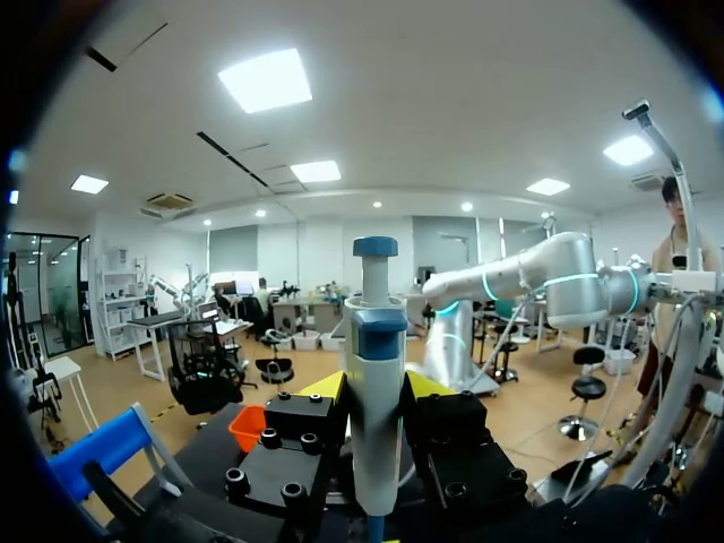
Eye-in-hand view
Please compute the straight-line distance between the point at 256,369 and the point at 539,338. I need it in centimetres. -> It comes to 410.2 centimetres.
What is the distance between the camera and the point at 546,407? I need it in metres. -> It's 1.566 metres away.
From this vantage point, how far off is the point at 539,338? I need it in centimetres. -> Approximately 295.4 centimetres.
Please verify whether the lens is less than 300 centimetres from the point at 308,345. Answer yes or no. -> no
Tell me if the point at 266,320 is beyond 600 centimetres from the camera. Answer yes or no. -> no
